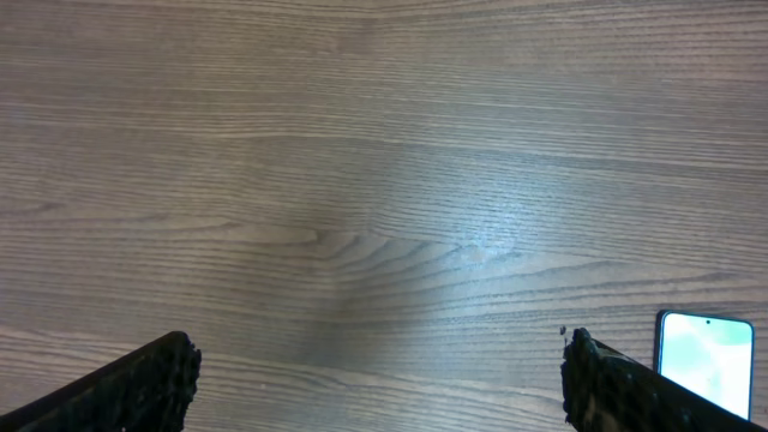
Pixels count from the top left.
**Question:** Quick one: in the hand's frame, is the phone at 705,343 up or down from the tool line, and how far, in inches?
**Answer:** 6.8 in down

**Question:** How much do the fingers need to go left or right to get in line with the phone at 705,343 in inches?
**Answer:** 10.9 in to the right

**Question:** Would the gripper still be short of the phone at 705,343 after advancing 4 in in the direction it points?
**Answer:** yes

